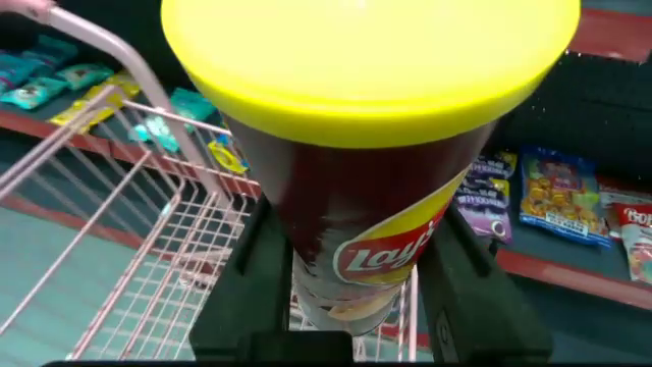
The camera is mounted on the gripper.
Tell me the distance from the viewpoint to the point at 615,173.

30.4 inches.

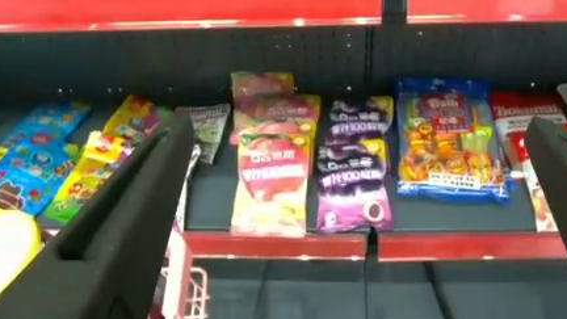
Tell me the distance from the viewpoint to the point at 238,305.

38.4 inches.

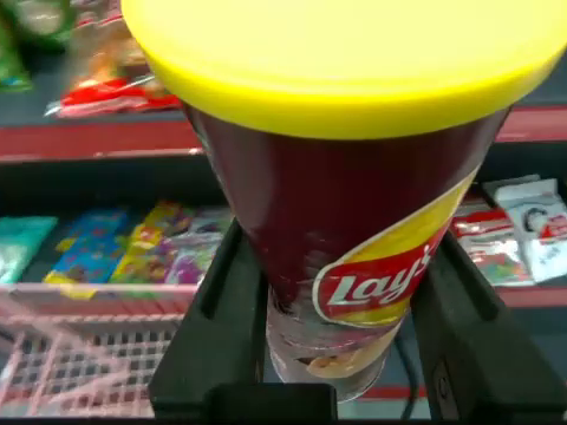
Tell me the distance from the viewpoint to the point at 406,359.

40.9 inches.

